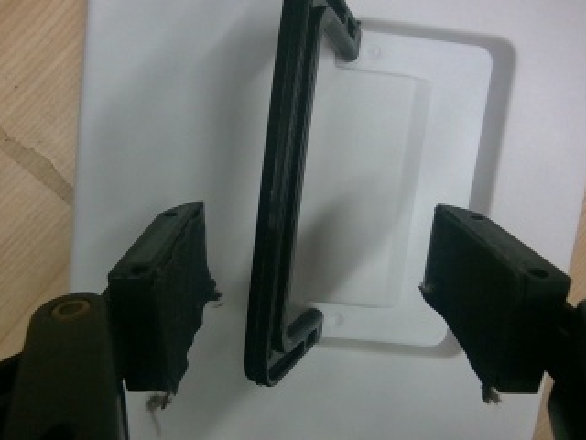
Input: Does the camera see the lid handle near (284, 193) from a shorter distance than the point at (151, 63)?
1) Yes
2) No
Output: 1
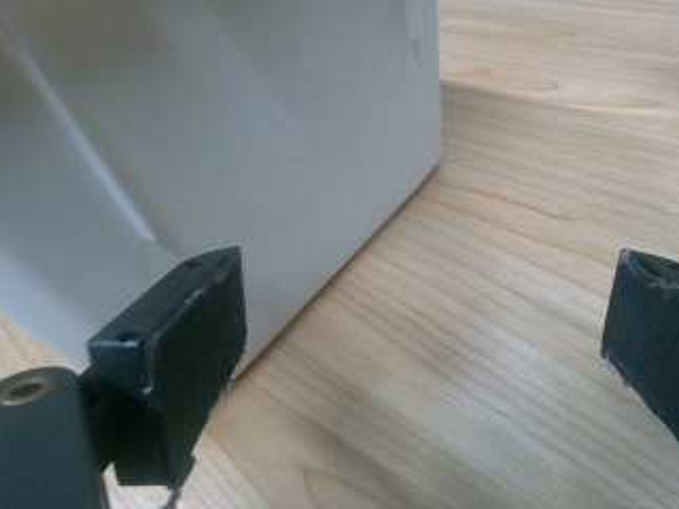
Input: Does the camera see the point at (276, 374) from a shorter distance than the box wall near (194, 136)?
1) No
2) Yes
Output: 1
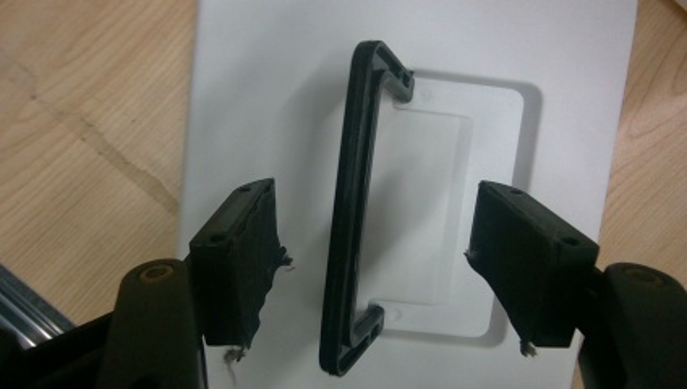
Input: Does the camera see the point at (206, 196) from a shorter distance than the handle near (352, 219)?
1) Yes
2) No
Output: 2
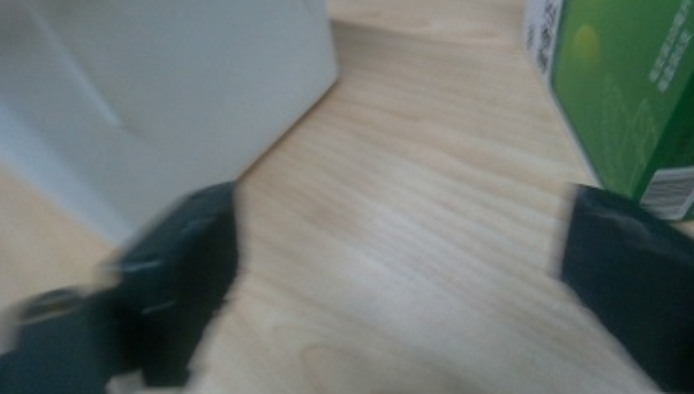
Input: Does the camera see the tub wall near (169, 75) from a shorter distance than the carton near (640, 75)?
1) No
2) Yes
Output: 1
